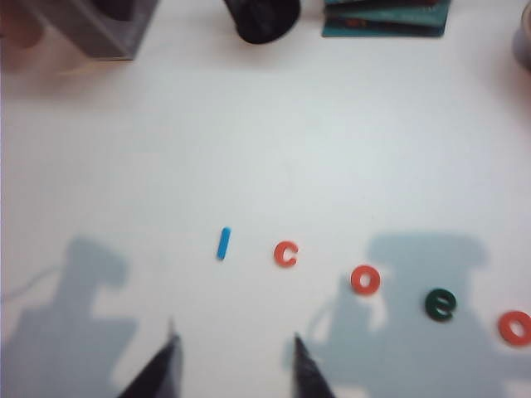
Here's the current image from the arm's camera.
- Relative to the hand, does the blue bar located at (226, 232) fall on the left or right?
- left
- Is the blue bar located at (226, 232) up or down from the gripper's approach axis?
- down
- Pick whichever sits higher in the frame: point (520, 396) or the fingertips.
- the fingertips
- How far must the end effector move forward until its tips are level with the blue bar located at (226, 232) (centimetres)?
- 23.9 cm
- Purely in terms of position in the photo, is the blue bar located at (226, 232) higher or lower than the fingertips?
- higher
